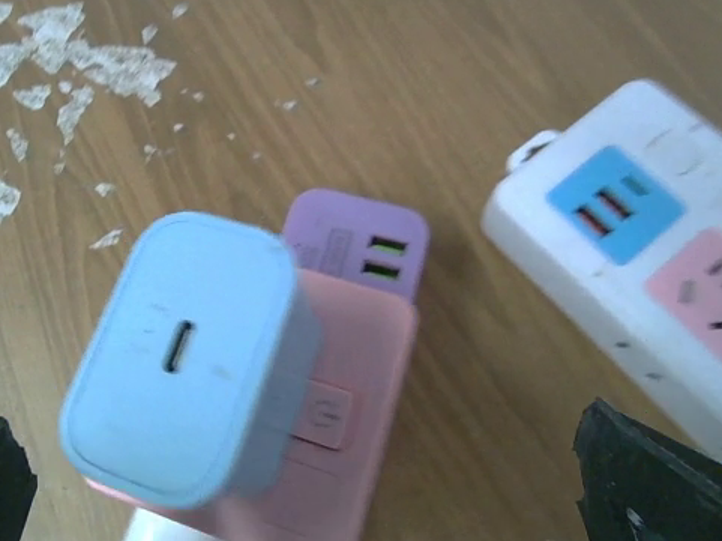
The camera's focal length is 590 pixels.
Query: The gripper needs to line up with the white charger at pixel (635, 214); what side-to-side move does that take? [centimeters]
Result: 11.2 centimeters to the right
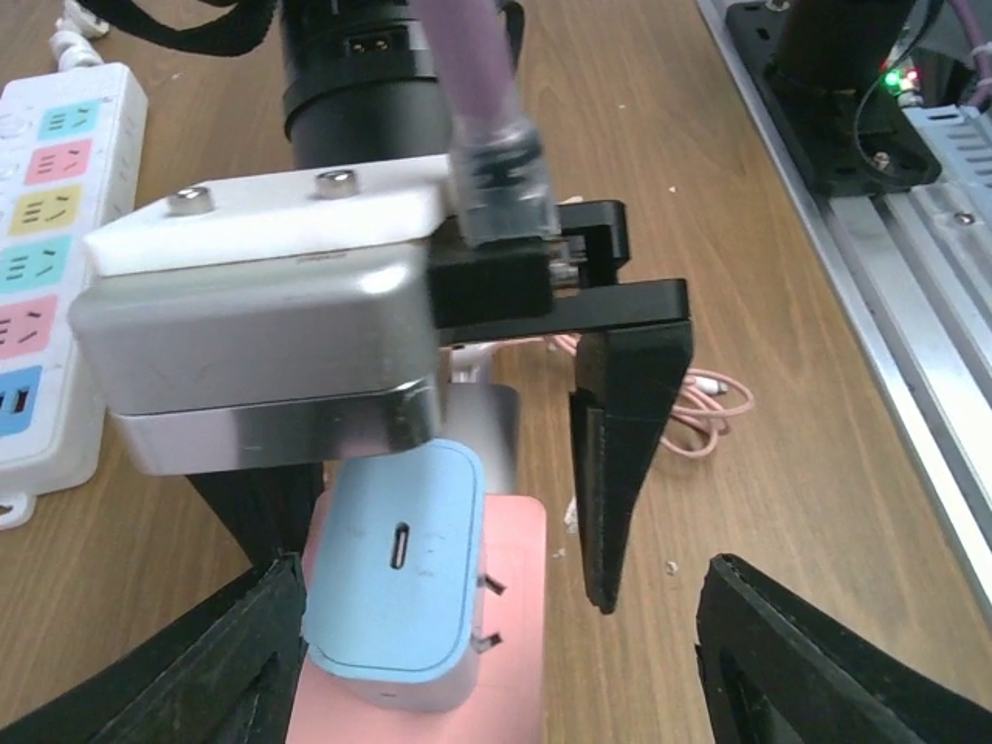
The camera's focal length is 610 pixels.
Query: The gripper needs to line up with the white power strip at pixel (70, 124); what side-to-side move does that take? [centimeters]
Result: 25.5 centimeters to the left
